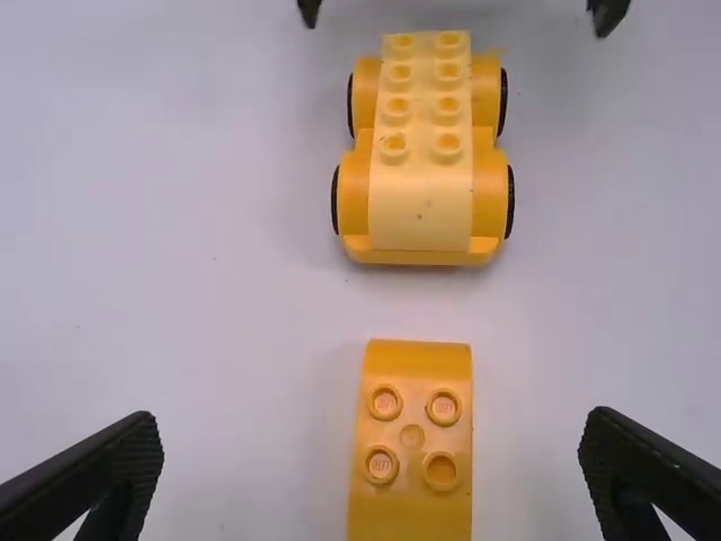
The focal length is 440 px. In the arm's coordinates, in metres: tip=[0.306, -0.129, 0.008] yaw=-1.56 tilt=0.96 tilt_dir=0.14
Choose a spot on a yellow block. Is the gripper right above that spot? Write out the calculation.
Yellow block: at (411, 479)
Going straight down, the gripper lands at: (386, 446)
Offset right in the picture ≈ 0.006 m
Offset up in the picture ≈ -0.008 m
Picture right, in the arm's axes = (cos(yaw), sin(yaw)) = (cos(-1.56), sin(-1.56)) = (0.011, -1.000)
Picture up, in the arm's axes = (-sin(yaw), cos(yaw)) = (1.000, 0.011)
Move = offset right × picture right + offset up × picture up = 0.006 × (0.011, -1.000) + (-0.008) × (1.000, 0.011) = (-0.008, -0.006) m
Target = tip + move = (0.306, -0.129) + (-0.008, -0.006) = (0.298, -0.135) m
Length of the move = √((-0.008)² + (-0.006)²) = 0.010 m
Lined up (within 0.02 m)? 0.010 < 0.02, so yes
